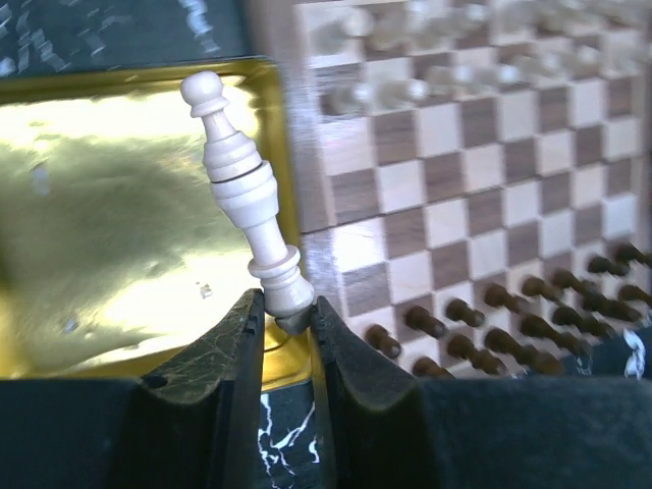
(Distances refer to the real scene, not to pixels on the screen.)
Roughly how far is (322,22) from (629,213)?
0.28 meters

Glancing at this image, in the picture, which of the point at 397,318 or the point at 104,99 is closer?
the point at 104,99

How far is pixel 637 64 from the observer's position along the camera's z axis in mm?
326

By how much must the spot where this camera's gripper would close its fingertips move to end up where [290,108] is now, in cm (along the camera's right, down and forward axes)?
(-0.6, -9.3, 8.9)

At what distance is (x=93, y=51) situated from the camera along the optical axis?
0.716ft

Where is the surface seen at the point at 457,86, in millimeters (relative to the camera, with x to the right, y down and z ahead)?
(80, -96, 275)

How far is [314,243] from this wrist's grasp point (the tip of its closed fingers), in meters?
0.11

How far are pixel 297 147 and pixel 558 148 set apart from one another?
0.19 m

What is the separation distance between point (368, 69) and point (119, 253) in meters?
0.17

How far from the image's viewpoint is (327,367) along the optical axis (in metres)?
0.08

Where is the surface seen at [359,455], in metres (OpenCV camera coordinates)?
(0.004, 0.026, 0.053)

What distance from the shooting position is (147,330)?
24.9 centimetres

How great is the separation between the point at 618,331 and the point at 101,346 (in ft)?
1.29

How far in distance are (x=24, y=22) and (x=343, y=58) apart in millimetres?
163

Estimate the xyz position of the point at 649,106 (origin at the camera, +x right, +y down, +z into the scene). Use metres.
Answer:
(0.237, -0.101, 0.339)

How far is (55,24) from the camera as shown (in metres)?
0.21

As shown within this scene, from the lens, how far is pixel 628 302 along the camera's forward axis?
0.36 m

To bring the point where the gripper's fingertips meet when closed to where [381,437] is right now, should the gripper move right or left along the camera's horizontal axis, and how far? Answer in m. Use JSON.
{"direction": "right", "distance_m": 0.019}

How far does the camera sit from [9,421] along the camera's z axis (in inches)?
1.15

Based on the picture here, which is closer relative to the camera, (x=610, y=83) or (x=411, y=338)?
(x=411, y=338)

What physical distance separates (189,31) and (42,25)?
7.3 cm

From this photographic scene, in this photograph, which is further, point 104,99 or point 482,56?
point 482,56

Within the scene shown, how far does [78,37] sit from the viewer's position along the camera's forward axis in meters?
0.21

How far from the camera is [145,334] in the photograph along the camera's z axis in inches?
9.82

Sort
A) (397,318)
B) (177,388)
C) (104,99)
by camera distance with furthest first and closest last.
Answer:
1. (397,318)
2. (104,99)
3. (177,388)

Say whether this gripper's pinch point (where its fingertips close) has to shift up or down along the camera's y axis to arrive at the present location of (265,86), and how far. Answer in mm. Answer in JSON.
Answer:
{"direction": "up", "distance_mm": 100}

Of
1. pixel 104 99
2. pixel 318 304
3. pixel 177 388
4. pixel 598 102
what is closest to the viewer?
pixel 177 388
